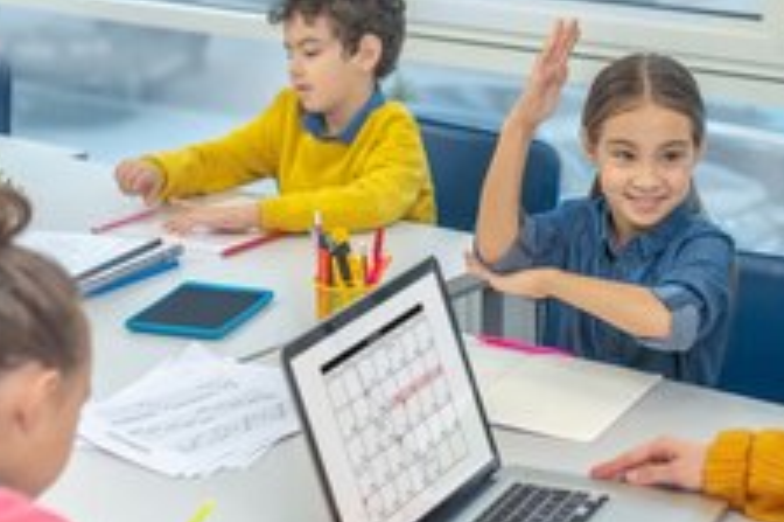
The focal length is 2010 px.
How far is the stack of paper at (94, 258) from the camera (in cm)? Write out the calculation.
Edges: (29, 247), (177, 244)
Actual size: about 23.6 cm
Size in the image = sqrt((177 - 29)^2 + (247 - 244)^2) = 148 px
Depth = focal length * actual size / size in the image = 2010 * 23.6 / 148 = 320.5 cm
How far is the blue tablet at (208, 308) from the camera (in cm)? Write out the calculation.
Edges: (126, 327), (273, 292)
Actual size: about 22.3 cm
Size in the image = sqrt((273 - 126)^2 + (327 - 292)^2) = 151 px
Depth = focal length * actual size / size in the image = 2010 * 22.3 / 151 = 296.8 cm
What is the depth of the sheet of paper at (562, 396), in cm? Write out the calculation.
Edges: (468, 351), (654, 388)
Actual size: about 25.0 cm
Size in the image = sqrt((654 - 468)^2 + (388 - 351)^2) = 190 px
Depth = focal length * actual size / size in the image = 2010 * 25.0 / 190 = 264.5 cm
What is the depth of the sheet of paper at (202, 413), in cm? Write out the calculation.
Edges: (82, 443), (283, 376)
Actual size: about 26.6 cm
Size in the image = sqrt((283 - 82)^2 + (443 - 376)^2) = 212 px
Depth = focal length * actual size / size in the image = 2010 * 26.6 / 212 = 252.2 cm
